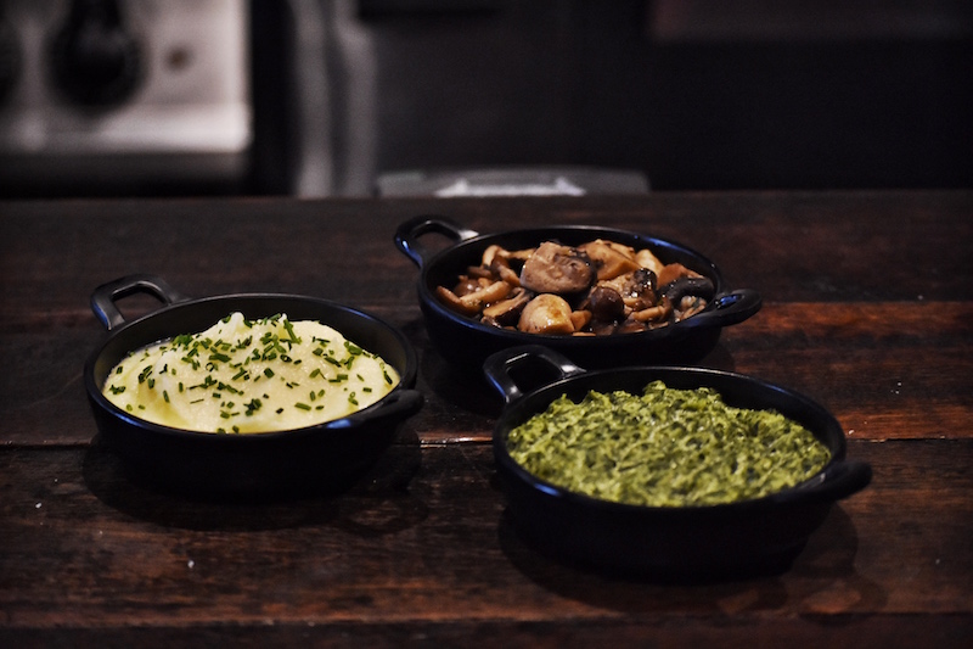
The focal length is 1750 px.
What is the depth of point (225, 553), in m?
0.71
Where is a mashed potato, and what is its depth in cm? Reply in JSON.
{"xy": [249, 376], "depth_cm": 75.3}
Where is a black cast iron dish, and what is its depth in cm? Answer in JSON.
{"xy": [648, 525], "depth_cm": 65.8}
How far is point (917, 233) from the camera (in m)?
1.09
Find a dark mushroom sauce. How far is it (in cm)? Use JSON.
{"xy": [577, 290], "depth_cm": 83.0}
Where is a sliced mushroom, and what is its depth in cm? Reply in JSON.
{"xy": [556, 270], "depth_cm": 83.5}
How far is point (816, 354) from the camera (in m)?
0.89
